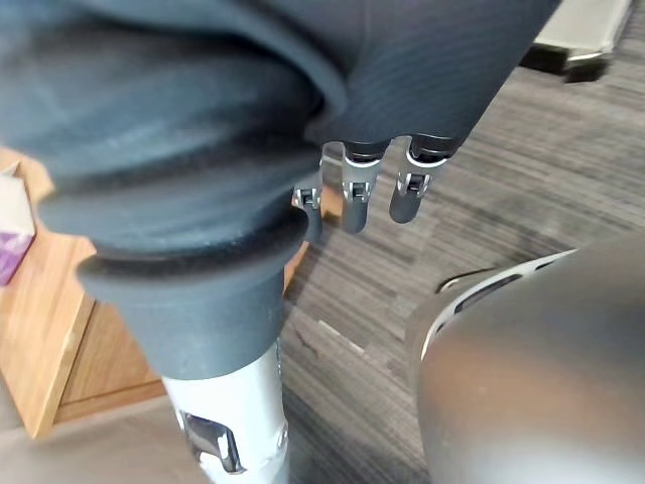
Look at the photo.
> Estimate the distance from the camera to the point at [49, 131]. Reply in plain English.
Depth: 42 mm.
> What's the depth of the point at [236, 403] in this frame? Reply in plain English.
It's roughly 69 mm from the lens.
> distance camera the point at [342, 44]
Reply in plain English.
52 mm.
